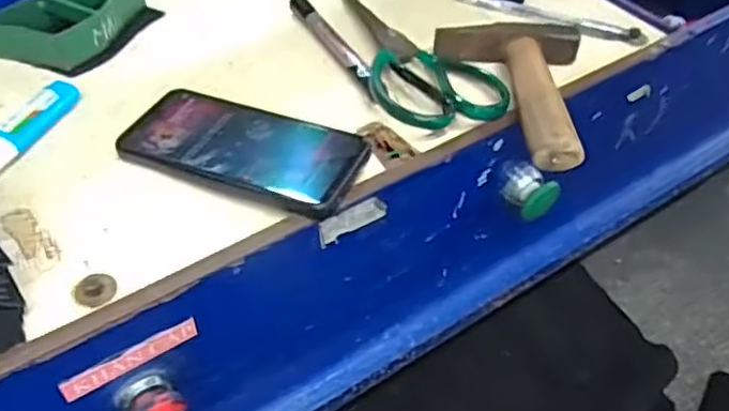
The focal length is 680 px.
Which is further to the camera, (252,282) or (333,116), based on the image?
(333,116)

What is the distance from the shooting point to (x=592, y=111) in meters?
0.55

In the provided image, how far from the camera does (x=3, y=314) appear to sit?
34.6 cm

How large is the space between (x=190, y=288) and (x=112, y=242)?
0.06 metres

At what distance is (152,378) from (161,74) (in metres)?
0.23

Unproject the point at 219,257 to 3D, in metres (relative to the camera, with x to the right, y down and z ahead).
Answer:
(-0.083, 0.030, 0.386)

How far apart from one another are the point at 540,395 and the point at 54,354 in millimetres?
454

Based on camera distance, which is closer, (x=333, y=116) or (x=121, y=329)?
(x=121, y=329)

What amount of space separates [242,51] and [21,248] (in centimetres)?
23.5

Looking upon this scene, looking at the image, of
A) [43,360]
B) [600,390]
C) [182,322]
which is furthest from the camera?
[600,390]

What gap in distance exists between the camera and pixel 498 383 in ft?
2.16

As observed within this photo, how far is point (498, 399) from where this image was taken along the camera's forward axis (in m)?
0.65

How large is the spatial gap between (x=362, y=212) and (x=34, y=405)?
0.22 metres

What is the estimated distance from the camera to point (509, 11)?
58.1 centimetres

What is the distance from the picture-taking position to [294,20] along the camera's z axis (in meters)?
0.57

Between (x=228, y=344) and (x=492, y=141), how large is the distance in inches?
9.11

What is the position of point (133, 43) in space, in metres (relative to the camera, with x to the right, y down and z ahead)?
(-0.186, -0.130, 0.540)

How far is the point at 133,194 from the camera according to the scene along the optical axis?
431mm

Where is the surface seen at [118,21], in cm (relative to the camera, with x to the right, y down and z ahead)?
(-19.4, -14.5, 53.0)

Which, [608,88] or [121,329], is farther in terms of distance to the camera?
[608,88]

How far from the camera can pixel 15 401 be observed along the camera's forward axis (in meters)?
0.36

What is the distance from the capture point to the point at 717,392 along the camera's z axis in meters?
0.64

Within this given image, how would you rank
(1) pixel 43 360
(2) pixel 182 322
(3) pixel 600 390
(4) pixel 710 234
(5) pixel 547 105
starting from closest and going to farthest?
1. (1) pixel 43 360
2. (2) pixel 182 322
3. (5) pixel 547 105
4. (3) pixel 600 390
5. (4) pixel 710 234
